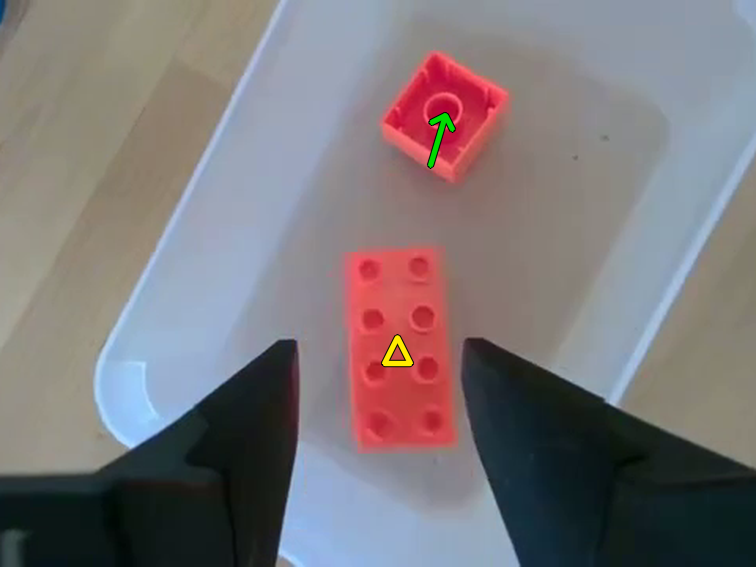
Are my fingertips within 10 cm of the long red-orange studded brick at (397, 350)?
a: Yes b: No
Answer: a
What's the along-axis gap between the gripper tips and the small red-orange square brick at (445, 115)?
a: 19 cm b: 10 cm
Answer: b
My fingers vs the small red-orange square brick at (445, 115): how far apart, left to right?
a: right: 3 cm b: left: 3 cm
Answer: a
